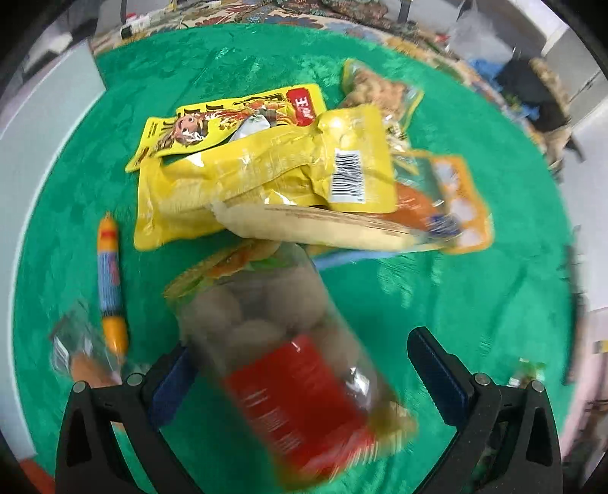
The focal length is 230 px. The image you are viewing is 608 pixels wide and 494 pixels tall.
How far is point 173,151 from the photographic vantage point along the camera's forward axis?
144mm

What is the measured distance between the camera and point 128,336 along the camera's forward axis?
119 mm

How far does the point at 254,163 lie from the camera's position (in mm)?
118

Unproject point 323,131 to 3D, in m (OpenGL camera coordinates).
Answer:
(0.010, 0.076, -0.122)

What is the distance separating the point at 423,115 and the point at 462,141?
0.06m

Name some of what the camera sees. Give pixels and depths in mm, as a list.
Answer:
- red label (289, 365): 83 mm
- green cloth (456, 304): 160 mm
- sausage stick (110, 281): 117 mm

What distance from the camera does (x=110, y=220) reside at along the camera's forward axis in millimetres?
127

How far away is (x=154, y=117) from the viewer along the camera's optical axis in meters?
0.16

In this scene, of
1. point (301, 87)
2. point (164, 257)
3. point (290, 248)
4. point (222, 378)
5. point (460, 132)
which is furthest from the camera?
point (460, 132)

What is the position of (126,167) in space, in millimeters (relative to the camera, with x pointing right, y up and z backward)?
(-152, 79, -143)

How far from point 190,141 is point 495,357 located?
1.071 ft

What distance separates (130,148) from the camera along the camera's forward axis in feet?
0.50

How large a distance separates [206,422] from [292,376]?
0.09m

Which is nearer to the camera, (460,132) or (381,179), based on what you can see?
(381,179)

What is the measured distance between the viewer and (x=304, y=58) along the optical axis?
215mm

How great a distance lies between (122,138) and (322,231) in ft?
0.72

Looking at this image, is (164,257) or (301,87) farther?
(301,87)

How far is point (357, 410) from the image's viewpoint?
79mm
